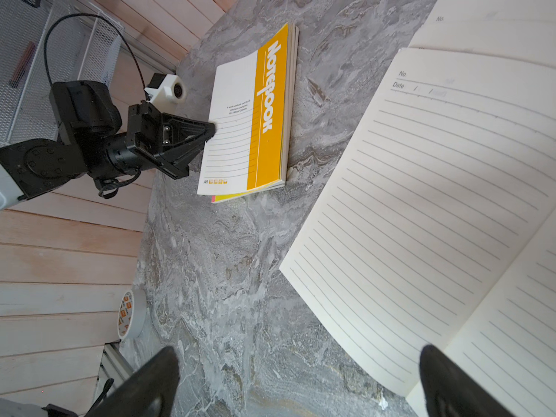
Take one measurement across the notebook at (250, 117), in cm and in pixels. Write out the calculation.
Physical span ~ 21.5 cm
Edges: (239, 195), (261, 47)
Span in pixels = sqrt((261 - 239)**2 + (195 - 47)**2) = 150 px
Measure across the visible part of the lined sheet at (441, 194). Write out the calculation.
Physical span ~ 16.0 cm
Edges: (357, 128), (516, 253)
Span in pixels = sqrt((516 - 357)**2 + (253 - 128)**2) = 202 px
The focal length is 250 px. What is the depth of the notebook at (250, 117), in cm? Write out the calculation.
Depth = focal length * physical span / span in pixels = 250 * 21.5 / 150 = 35.8 cm
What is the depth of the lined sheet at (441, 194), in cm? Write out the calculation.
Depth = focal length * physical span / span in pixels = 250 * 16.0 / 202 = 19.8 cm
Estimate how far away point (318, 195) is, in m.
0.27
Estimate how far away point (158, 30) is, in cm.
65.2
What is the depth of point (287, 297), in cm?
27.2
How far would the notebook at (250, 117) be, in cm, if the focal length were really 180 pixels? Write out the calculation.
Depth = focal length * physical span / span in pixels = 180 * 21.5 / 150 = 25.8 cm
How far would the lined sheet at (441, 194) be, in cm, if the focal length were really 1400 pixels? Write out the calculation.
Depth = focal length * physical span / span in pixels = 1400 * 16.0 / 202 = 110.9 cm
